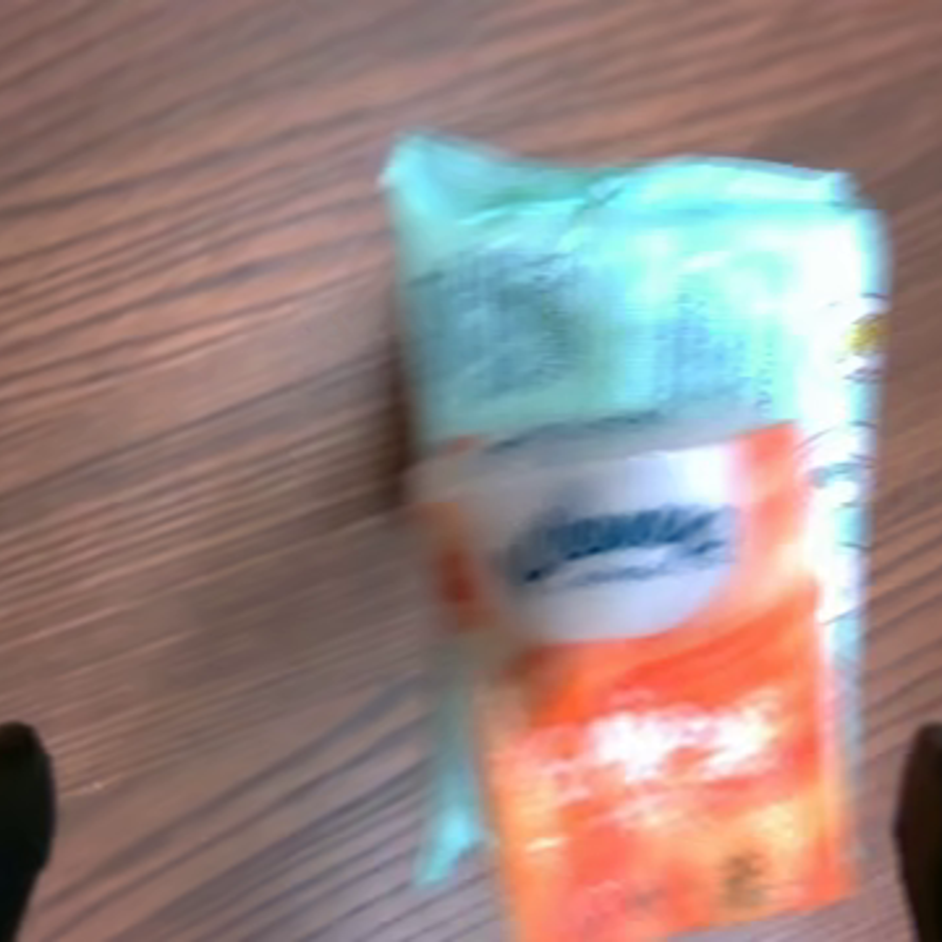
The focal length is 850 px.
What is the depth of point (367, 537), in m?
0.240
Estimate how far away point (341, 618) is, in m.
0.243
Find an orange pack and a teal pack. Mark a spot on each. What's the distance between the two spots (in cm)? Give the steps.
Orange pack: pixel (629, 587), depth ≈ 11.0 cm
Teal pack: pixel (642, 291), depth ≈ 12.5 cm
Difference across the image ≈ 4.2 cm
Depth difference = 12.5 − 11.0 = 1.5 cm
Distance = √(difference across the image² + depth difference²) = √(4.2² + 1.5²) = 4.5 cm
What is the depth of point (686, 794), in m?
0.121
